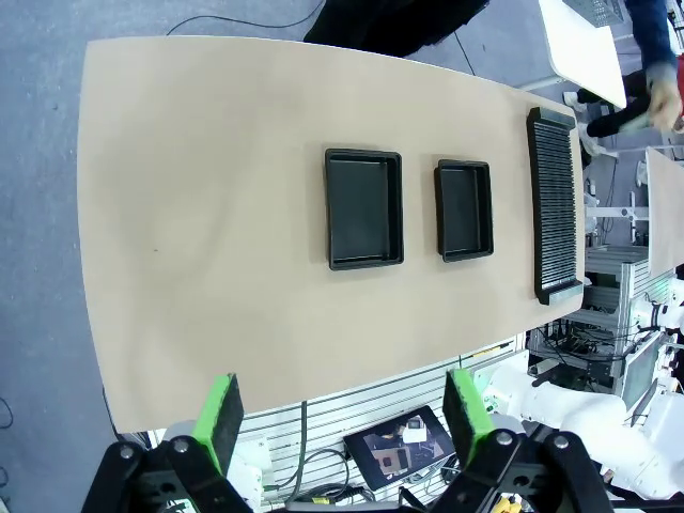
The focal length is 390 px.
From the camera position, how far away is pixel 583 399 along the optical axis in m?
0.785

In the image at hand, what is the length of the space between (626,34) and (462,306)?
432.5 cm

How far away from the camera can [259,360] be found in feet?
1.895

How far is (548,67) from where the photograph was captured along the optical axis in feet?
7.399

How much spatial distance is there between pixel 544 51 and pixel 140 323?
116.04 inches

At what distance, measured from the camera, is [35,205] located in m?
1.043

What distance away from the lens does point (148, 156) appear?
477mm

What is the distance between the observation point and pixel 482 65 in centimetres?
195.4

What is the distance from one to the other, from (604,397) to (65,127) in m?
1.859

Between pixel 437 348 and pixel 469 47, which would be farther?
pixel 469 47

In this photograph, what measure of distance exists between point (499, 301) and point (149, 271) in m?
0.709

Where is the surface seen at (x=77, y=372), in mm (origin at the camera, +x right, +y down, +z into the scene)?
(-989, 414, 1155)

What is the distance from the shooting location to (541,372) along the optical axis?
85.00 inches

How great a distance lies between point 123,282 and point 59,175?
97.7cm

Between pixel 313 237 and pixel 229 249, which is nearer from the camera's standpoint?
pixel 229 249

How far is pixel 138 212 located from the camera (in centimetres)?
47.9

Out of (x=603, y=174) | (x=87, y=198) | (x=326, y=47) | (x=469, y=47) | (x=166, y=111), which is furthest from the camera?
(x=603, y=174)

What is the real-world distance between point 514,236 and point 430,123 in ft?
1.101

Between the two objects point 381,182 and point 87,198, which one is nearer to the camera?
point 87,198

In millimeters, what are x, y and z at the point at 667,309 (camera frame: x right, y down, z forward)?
(1571, 231, 1369)

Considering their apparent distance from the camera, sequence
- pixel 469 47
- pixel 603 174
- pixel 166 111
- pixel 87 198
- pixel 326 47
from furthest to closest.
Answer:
pixel 603 174 > pixel 469 47 > pixel 326 47 > pixel 166 111 > pixel 87 198

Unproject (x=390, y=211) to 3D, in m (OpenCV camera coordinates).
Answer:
(0.083, -0.086, 0.652)

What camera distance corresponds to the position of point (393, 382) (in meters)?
0.870
